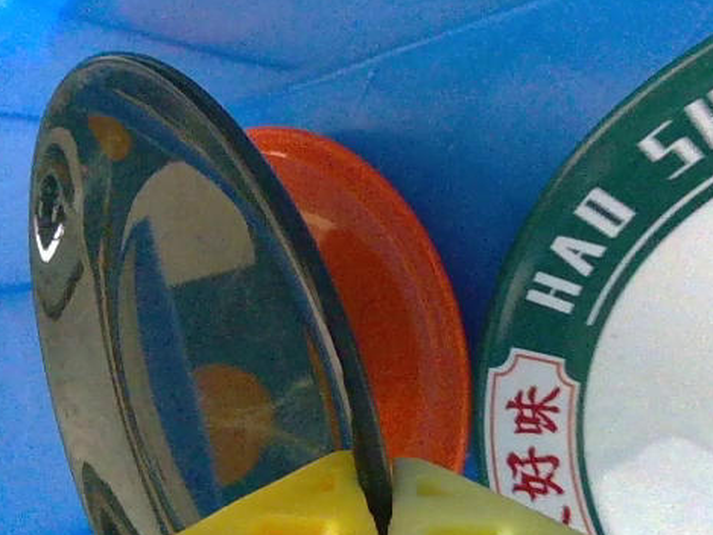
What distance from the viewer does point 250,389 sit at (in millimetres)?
141

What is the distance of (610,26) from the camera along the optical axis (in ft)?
0.446

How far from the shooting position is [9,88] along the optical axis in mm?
185

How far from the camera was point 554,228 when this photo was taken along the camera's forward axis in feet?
0.438

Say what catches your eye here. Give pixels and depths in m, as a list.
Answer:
- green-rimmed plate [684, 351]: 0.127 m

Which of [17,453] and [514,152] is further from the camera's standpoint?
[17,453]

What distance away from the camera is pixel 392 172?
0.588 feet

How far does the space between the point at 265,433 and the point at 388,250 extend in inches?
2.25

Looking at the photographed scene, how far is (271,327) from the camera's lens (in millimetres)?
130

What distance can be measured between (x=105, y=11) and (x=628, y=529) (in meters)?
0.171

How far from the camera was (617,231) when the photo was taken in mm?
130

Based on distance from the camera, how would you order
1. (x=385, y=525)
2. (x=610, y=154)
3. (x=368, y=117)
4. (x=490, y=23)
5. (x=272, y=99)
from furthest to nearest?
(x=272, y=99) → (x=368, y=117) → (x=490, y=23) → (x=610, y=154) → (x=385, y=525)

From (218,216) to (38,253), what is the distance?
8.9 centimetres

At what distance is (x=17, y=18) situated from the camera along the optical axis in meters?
0.140

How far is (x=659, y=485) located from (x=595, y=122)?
86mm

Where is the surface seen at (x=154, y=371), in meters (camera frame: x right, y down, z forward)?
(-0.055, 0.029, 0.165)

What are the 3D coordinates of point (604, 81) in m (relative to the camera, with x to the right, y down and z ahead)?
(0.058, -0.044, 0.138)

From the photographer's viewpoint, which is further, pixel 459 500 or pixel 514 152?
pixel 514 152
